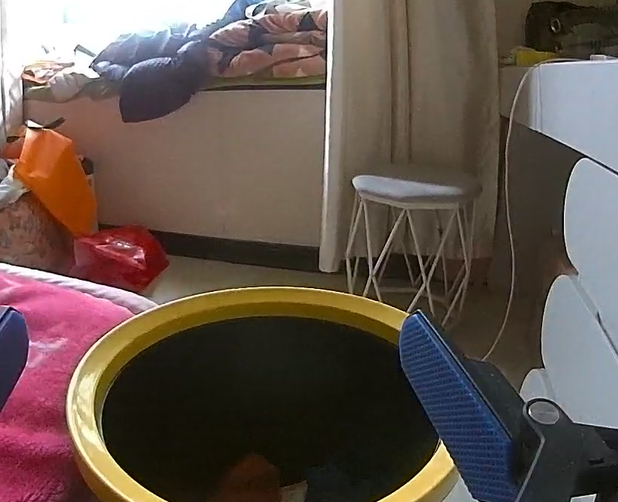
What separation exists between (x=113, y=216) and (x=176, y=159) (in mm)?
394

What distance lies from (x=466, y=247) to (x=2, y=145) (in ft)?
5.659

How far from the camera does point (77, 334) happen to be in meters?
0.368

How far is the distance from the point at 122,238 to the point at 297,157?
706 mm

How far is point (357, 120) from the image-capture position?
4.161ft

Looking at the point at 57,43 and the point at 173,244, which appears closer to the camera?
the point at 173,244

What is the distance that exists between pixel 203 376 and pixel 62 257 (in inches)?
57.50

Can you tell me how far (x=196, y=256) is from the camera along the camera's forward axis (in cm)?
176.3

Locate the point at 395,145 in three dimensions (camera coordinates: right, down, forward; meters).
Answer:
(0.270, -0.310, 1.365)

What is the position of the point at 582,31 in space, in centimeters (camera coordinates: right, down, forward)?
(76.6, -53.2, 97.0)

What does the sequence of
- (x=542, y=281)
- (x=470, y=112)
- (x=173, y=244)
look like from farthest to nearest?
(x=173, y=244) → (x=470, y=112) → (x=542, y=281)

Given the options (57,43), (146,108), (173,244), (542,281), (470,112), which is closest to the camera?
(542,281)

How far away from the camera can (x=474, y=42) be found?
120.1cm

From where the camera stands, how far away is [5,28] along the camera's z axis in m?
1.478

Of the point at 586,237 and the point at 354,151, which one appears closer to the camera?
the point at 586,237

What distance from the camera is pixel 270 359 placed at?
41.0cm

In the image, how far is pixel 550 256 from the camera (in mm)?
1066

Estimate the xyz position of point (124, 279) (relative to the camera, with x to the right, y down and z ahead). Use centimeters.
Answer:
(-63.1, 10.9, 150.2)

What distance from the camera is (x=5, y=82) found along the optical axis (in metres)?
1.562

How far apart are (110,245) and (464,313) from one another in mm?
1218

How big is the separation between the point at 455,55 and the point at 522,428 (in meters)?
1.348

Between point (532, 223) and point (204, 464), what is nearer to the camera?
point (204, 464)

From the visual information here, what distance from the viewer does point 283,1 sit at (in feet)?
4.738
